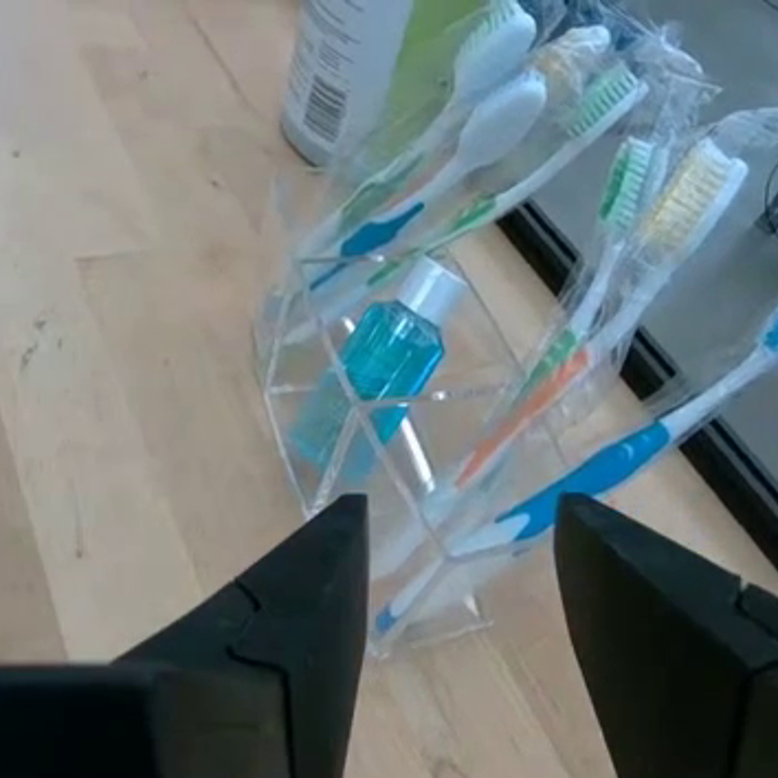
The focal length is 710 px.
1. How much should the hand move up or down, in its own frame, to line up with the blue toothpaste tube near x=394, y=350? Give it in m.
Go 0.021 metres down.
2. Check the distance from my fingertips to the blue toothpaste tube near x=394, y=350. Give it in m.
The blue toothpaste tube near x=394, y=350 is 0.165 metres away.
